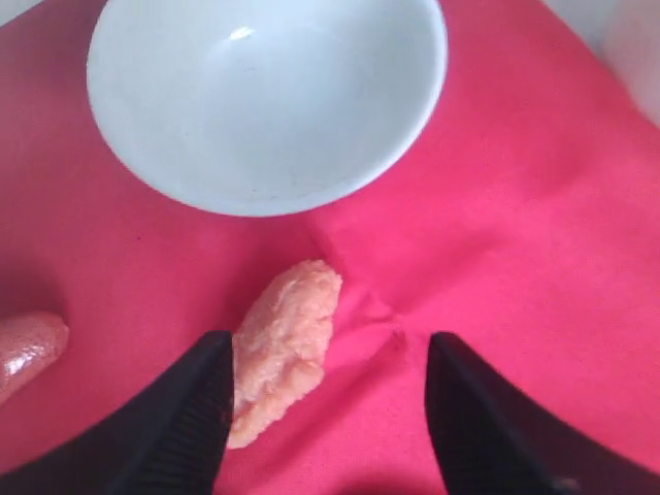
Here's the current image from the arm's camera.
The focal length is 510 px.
Q: How far into the scene is point <370, 427>, counting from the camera, in centimeters? Reply in plain English.
A: In camera coordinates, point <370, 427> has a depth of 18.5 centimeters.
Q: What is the distance between the camera and point <385, 277>, in centimeters? Reply in plain English.
A: In this image, the depth of point <385, 277> is roughly 20.0 centimeters.
Q: How far is point <458, 170> beyond point <605, 436> as seen from the camera, in centimeters? Reply in plain English.
A: The depth of point <458, 170> exceeds that of point <605, 436> by 3.2 centimeters.
Q: Q: distance between point <489, 397> and point <605, 436>, in centimeters? Reply in plain English.
A: Point <605, 436> lies at a distance from point <489, 397> of about 12.2 centimeters.
